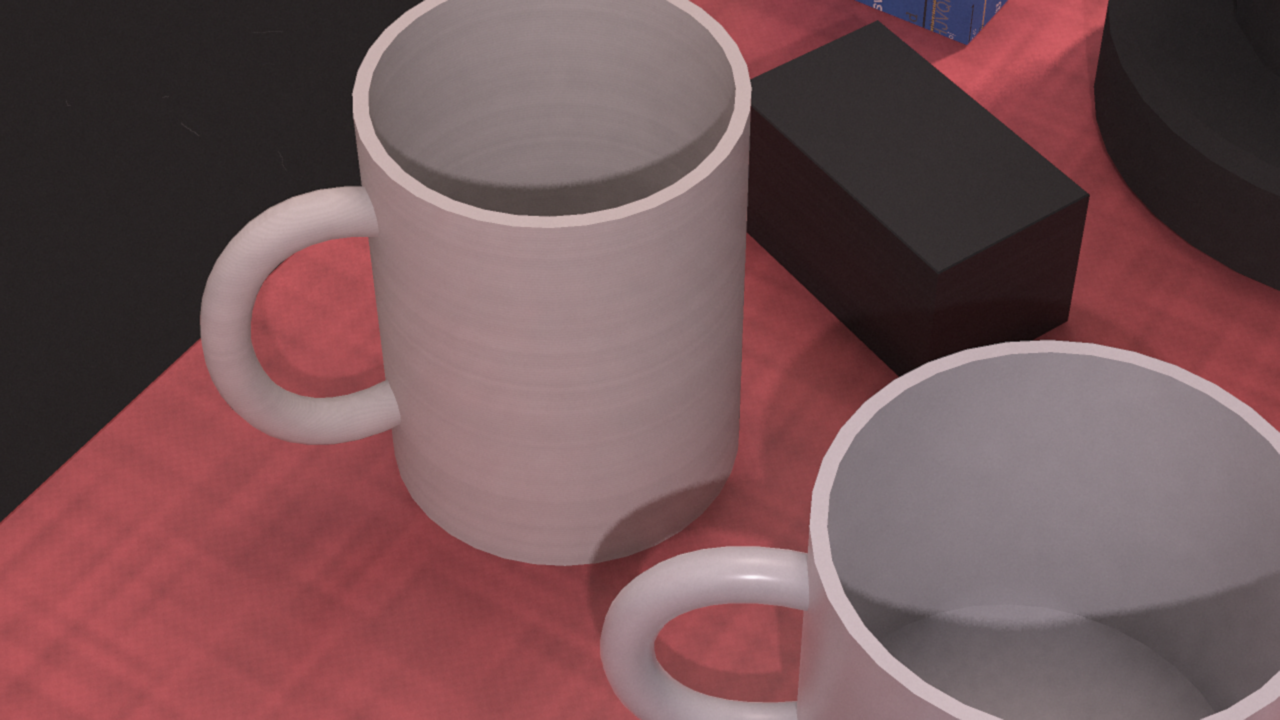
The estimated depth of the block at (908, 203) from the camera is 0.527 meters.
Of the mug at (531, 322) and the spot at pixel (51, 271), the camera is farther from the spot at pixel (51, 271).
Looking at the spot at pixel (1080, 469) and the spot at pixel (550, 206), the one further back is the spot at pixel (550, 206).
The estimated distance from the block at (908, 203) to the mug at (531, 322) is 0.109 meters.
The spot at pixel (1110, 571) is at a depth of 0.482 meters.
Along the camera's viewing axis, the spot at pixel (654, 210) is 0.443 meters out.
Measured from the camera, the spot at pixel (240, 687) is 0.489 meters away.
